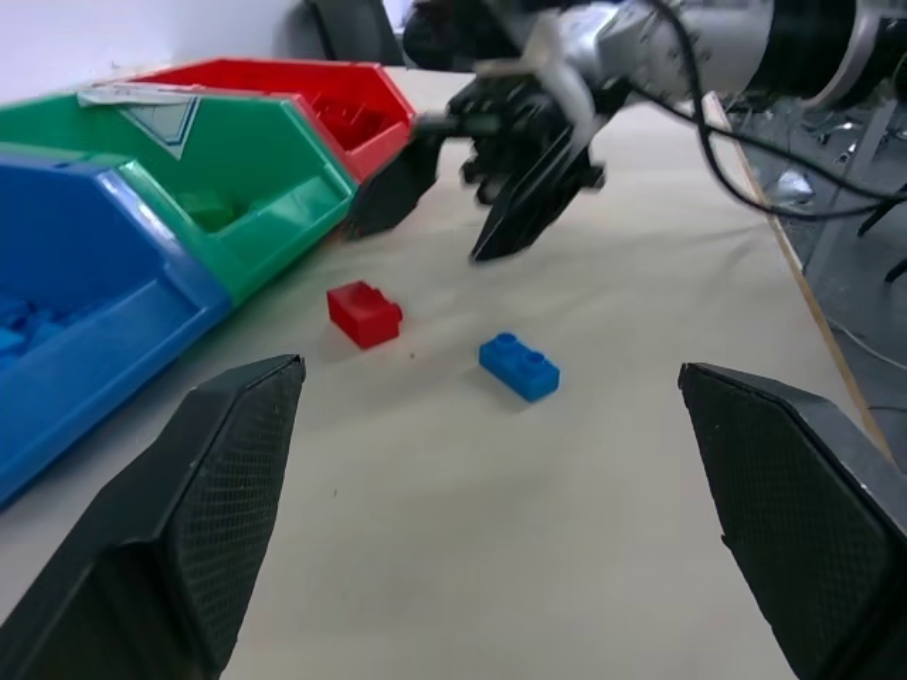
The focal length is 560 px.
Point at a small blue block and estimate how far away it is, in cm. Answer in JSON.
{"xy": [520, 367], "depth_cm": 21.1}
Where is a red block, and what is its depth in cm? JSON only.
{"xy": [360, 310], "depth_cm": 23.6}
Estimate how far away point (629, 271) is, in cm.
28.3
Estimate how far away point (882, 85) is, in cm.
27.8
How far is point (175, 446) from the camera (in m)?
0.06
